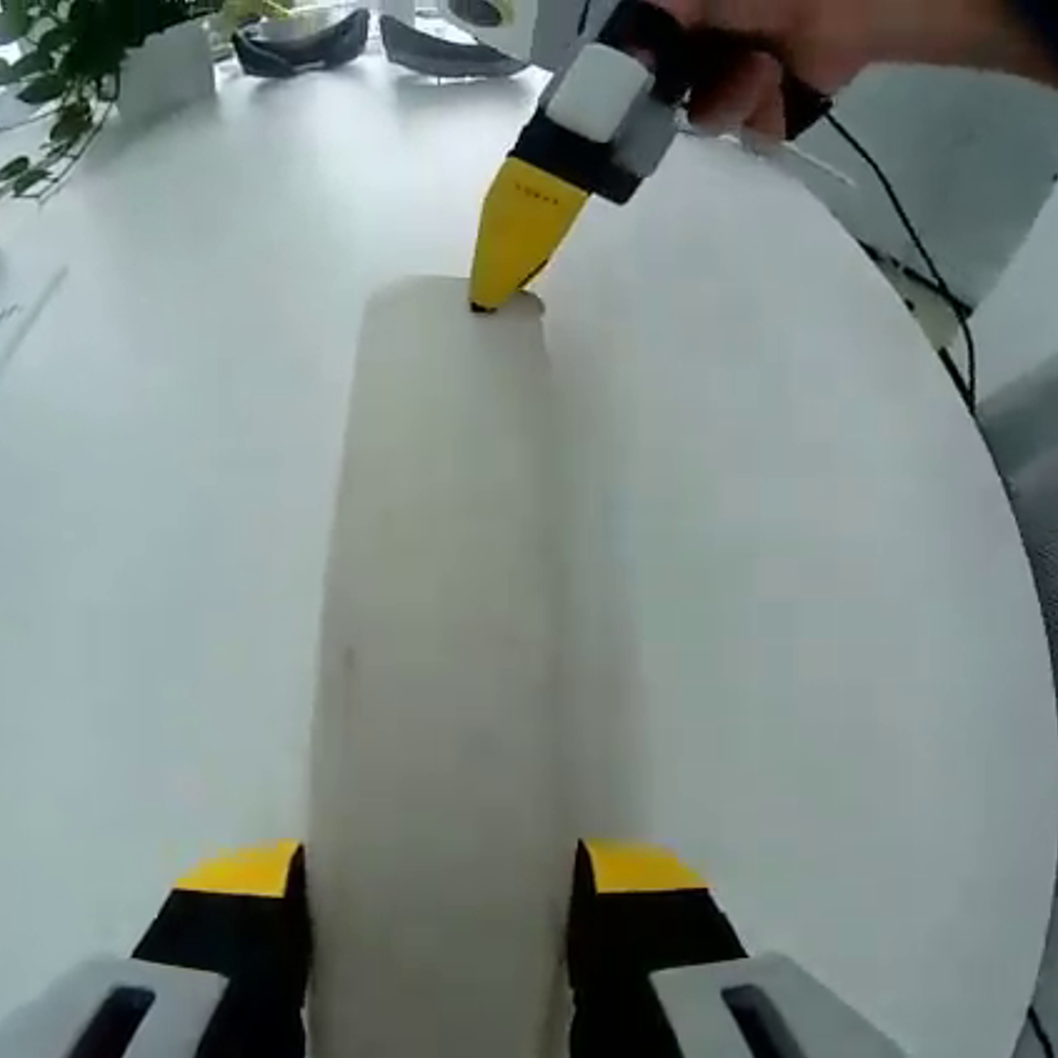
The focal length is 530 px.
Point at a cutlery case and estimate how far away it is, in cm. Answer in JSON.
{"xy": [436, 724], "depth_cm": 10.3}
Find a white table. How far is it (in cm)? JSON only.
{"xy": [103, 574], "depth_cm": 14.8}
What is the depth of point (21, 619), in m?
0.142
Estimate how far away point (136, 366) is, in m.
0.181
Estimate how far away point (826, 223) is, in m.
0.259
